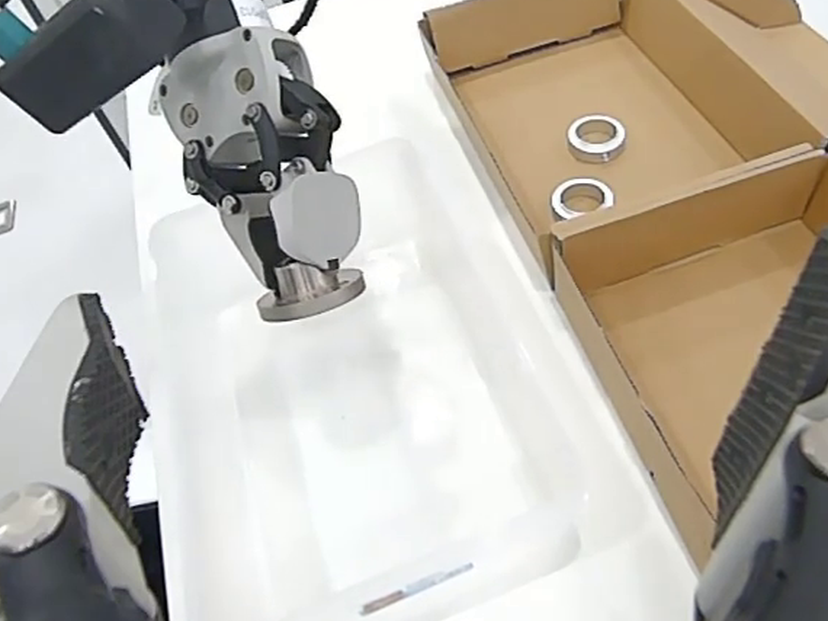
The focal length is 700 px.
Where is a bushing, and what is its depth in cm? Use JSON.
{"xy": [311, 291], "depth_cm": 35.3}
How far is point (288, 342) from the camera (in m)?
0.523
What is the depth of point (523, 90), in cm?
68.7
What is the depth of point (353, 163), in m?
0.641
